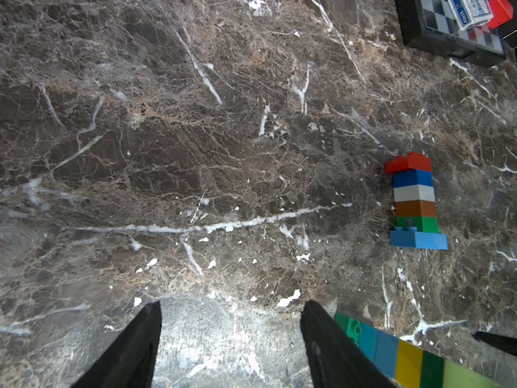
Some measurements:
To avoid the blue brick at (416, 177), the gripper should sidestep left.
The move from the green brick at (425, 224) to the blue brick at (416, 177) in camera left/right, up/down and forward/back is 0.003 m left, 0.057 m up and 0.009 m forward.
